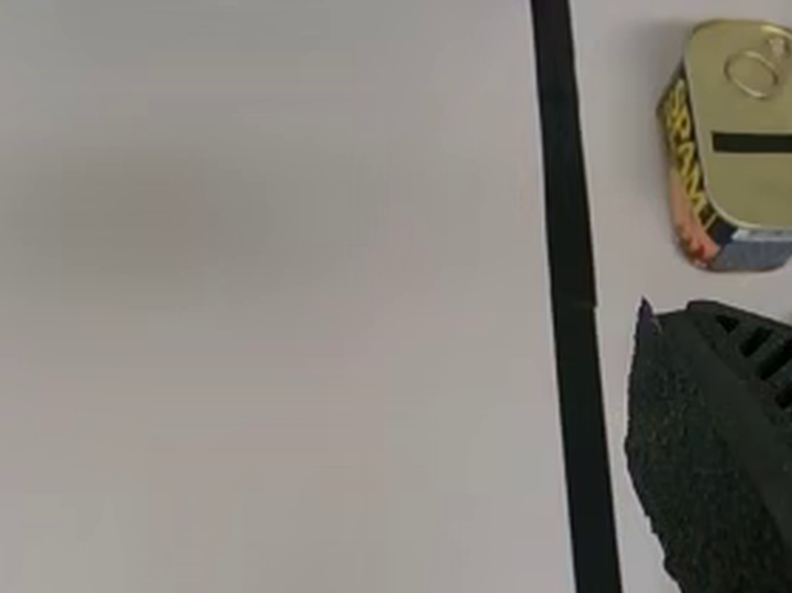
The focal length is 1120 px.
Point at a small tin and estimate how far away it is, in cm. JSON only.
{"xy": [742, 117], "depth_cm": 46.2}
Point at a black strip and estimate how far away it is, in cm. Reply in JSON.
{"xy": [560, 112], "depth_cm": 51.6}
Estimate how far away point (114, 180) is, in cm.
49.6
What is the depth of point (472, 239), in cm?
48.7
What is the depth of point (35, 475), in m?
0.440
